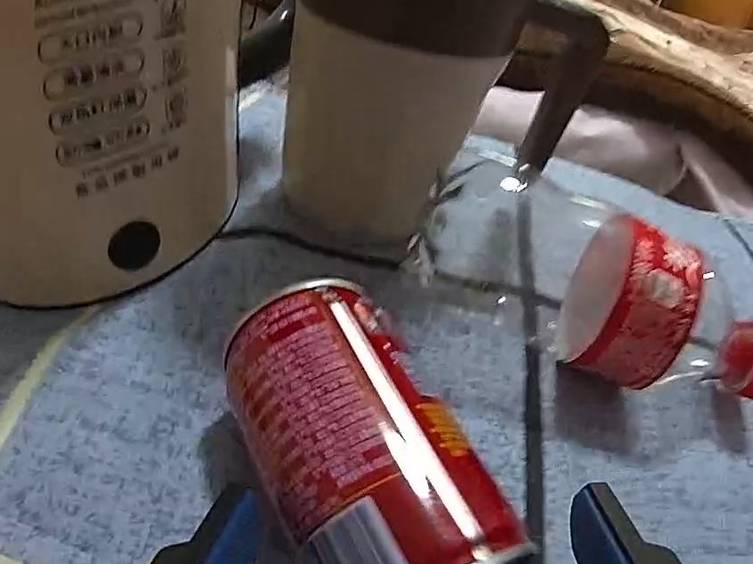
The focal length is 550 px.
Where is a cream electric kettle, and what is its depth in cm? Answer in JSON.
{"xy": [66, 93], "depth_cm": 12.1}
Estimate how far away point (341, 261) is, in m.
0.21
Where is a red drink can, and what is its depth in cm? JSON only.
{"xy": [368, 458], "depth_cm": 10.8}
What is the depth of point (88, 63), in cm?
11.9
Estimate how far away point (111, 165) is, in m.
0.15
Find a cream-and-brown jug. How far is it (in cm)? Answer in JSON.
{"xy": [395, 84], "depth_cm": 16.5}
